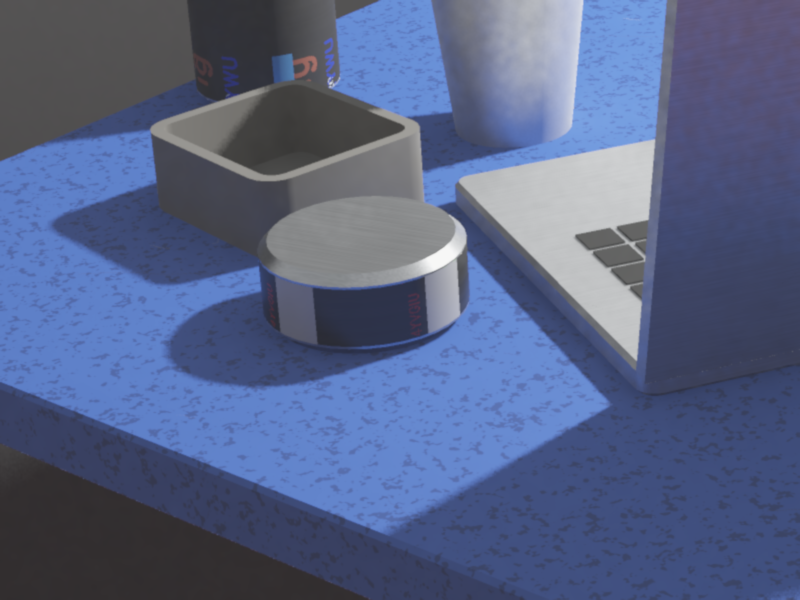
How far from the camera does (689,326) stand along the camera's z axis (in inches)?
34.94

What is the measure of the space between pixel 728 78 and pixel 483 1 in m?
0.293

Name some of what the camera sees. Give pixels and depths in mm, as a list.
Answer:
- tray [279, 146]: 1139 mm

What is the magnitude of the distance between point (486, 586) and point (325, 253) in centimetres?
20.4

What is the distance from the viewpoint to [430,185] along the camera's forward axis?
43.50 inches

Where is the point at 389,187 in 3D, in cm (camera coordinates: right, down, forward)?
(-0.5, -5.0, 106.3)

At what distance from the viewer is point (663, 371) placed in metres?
0.897

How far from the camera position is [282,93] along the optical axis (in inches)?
44.50

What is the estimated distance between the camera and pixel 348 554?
84.2 cm

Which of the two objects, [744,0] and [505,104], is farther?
[505,104]

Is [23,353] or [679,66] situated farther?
[23,353]

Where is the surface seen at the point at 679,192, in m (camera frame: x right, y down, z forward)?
(0.099, -0.038, 0.848)

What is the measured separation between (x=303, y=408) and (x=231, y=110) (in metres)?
0.241

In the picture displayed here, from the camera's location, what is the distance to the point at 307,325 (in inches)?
37.44

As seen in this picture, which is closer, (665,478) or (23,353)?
(665,478)

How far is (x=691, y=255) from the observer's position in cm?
86.7

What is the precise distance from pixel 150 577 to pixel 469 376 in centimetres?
86.3

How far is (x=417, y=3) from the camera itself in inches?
52.90
